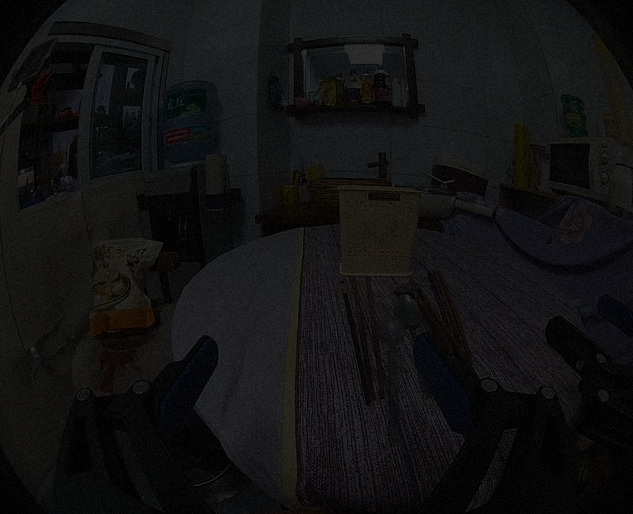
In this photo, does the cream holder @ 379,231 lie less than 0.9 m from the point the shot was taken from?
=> Yes.
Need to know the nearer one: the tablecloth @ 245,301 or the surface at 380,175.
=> The tablecloth @ 245,301.
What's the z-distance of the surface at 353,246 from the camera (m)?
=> 0.412 m.
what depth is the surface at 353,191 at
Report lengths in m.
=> 0.371 m.
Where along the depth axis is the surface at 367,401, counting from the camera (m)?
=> 0.185 m.
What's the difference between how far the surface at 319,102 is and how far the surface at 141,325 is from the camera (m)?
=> 0.710 m.
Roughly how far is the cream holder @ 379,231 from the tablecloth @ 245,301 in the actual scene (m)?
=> 0.242 m.
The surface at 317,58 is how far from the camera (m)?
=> 1.076 m.
